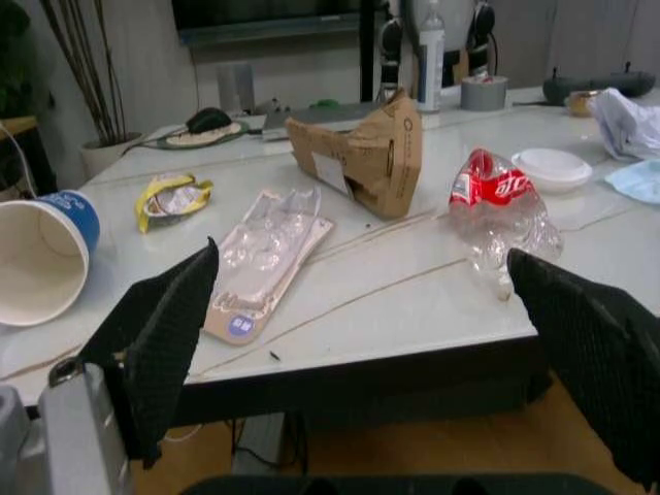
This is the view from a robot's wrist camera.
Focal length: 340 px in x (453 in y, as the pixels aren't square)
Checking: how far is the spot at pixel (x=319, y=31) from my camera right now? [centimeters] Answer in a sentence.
From the lens, the spot at pixel (x=319, y=31) is about 229 cm away.
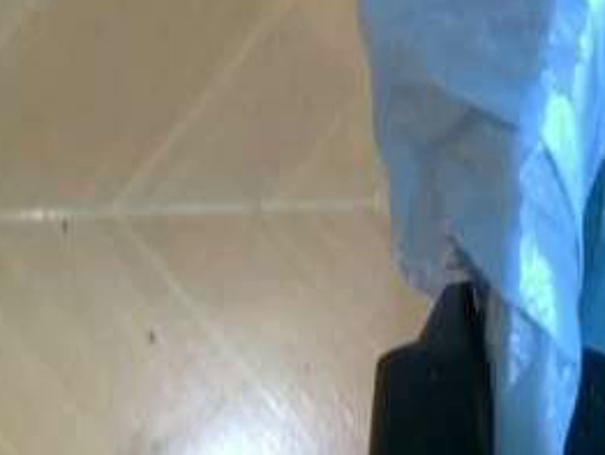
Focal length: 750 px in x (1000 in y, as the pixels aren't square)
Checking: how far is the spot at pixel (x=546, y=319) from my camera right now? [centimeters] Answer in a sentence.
From the lens, the spot at pixel (x=546, y=319) is about 10 cm away.
